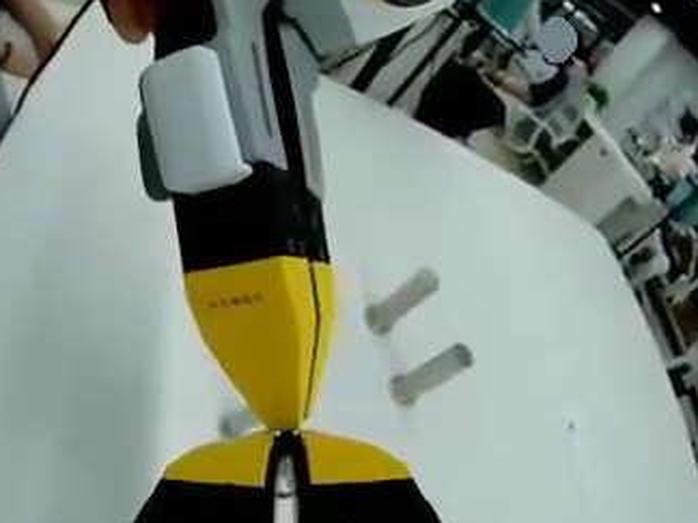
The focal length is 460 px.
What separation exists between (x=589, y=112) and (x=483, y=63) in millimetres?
1708

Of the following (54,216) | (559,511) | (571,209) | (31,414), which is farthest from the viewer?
(571,209)

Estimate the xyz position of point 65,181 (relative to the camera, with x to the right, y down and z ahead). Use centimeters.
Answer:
(-19.1, -5.3, 26.5)

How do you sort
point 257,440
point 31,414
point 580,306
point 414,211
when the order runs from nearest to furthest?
point 257,440, point 31,414, point 414,211, point 580,306

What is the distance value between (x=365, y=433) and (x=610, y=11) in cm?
616.2

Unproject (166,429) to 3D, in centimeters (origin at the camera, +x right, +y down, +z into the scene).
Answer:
(-9.4, 9.3, 22.1)

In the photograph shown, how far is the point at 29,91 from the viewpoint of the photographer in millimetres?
288

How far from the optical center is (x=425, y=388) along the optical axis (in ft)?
1.056

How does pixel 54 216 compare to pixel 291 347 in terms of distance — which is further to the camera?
pixel 54 216

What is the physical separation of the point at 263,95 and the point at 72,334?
0.622 feet

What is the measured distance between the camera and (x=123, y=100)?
0.345m

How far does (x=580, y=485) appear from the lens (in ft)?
1.366

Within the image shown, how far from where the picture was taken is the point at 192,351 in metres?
0.259

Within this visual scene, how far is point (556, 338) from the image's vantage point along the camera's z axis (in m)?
0.557

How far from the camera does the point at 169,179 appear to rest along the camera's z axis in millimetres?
93

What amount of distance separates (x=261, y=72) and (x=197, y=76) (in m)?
0.023

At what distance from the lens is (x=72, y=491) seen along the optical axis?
17.1 centimetres

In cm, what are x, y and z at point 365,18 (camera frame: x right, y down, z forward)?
(0.8, -8.0, 13.7)

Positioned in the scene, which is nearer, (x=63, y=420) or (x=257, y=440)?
(x=257, y=440)

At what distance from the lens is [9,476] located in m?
0.154

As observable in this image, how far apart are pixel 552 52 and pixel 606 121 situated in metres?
3.063

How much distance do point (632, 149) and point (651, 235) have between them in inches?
45.11

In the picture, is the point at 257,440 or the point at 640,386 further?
the point at 640,386
